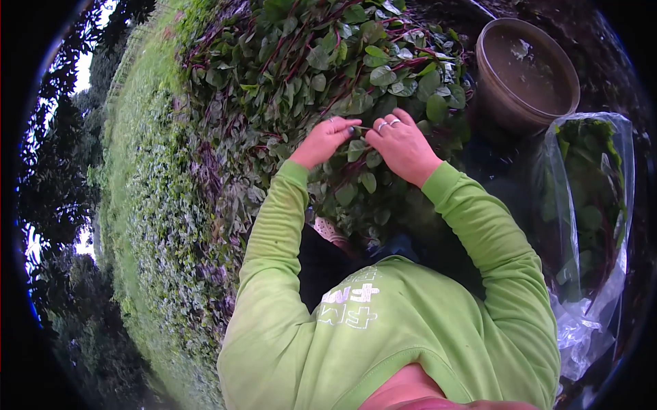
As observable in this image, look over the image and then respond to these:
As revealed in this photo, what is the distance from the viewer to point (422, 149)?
1.059ft

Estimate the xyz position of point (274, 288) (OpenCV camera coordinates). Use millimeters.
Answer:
(-97, 126, 279)

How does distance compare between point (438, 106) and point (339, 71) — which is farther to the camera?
point (339, 71)

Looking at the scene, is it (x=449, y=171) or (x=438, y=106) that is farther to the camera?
(x=438, y=106)

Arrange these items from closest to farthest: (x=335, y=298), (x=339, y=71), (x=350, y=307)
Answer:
(x=350, y=307), (x=335, y=298), (x=339, y=71)

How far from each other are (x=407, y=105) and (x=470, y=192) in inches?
10.93

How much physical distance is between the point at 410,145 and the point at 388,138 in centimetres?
4.0

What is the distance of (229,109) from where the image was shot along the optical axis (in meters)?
0.68

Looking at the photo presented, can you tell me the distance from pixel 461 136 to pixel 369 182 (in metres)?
0.29

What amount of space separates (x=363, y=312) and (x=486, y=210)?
0.23 metres

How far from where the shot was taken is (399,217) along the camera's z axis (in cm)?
65.0

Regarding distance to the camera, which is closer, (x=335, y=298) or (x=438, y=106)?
(x=335, y=298)

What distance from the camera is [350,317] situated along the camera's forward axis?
235 millimetres

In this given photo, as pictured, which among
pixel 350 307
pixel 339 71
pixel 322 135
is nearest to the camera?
pixel 350 307

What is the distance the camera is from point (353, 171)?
45.8 centimetres

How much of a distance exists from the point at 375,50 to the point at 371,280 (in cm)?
42.9

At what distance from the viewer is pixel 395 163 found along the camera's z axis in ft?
1.12

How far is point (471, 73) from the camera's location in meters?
0.60

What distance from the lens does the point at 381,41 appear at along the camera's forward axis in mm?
394

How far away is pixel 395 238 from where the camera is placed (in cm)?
66.2

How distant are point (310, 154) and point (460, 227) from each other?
282 millimetres

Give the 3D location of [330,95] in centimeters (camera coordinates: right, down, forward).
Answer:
(-2.5, -27.7, 49.3)

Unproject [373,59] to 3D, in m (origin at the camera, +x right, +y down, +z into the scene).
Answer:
(0.067, -0.294, 0.355)
